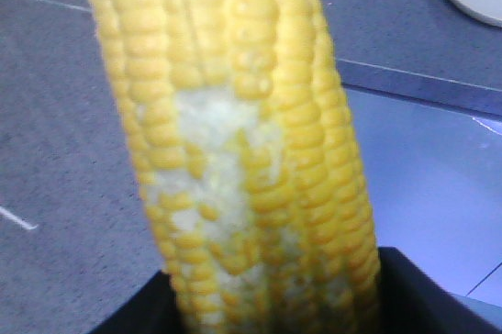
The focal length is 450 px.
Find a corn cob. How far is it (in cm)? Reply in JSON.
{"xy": [218, 55], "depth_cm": 8.6}
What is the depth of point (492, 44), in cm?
56.3
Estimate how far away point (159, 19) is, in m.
0.085
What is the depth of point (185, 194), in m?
0.095
